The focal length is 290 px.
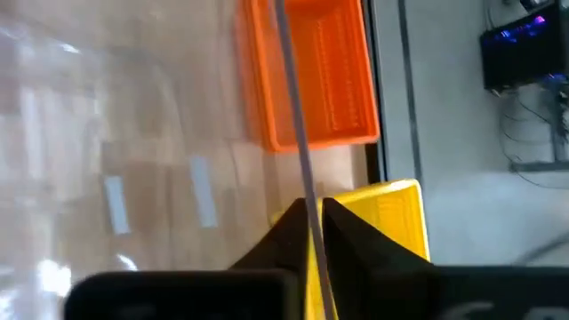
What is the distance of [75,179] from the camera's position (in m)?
0.205

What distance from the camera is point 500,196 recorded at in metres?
2.234

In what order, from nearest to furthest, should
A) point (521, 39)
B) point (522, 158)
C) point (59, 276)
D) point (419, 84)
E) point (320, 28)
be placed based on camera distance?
point (59, 276) < point (320, 28) < point (419, 84) < point (521, 39) < point (522, 158)

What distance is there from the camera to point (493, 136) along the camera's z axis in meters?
2.248

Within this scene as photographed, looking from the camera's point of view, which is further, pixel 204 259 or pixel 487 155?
pixel 487 155

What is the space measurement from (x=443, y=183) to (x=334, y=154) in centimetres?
182.1

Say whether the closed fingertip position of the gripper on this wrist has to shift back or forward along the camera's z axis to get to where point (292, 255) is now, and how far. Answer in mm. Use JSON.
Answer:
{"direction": "back", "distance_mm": 46}

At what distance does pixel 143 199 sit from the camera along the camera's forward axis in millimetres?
226

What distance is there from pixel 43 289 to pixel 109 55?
0.172 m

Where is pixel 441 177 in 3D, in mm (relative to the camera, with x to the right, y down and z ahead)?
(984, 116, 1869)

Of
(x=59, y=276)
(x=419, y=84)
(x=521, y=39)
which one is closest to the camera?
(x=59, y=276)

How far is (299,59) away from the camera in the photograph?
0.303 metres

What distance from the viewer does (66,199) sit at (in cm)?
20.1

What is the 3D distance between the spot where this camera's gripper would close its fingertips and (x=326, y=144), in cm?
14.0

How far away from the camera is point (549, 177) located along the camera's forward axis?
2.732m

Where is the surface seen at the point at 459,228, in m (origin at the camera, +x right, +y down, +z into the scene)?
(1.138, 0.462, 1.929)

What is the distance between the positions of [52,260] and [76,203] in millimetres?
40

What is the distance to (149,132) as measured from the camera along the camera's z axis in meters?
0.232

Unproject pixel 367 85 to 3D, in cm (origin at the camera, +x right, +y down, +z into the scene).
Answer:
(7.1, -6.8, 26.4)

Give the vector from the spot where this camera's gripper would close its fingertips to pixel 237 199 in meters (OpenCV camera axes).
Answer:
(-0.059, 0.018, 0.157)

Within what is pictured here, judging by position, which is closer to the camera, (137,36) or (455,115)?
(137,36)

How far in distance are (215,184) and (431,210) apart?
183.4 cm

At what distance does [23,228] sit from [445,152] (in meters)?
2.116

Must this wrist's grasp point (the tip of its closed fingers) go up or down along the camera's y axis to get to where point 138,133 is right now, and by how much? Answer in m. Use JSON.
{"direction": "up", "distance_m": 0.039}

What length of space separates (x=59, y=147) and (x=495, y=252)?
8.801 ft

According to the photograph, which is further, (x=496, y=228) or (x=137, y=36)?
(x=496, y=228)

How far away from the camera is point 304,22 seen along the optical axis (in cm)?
30.2
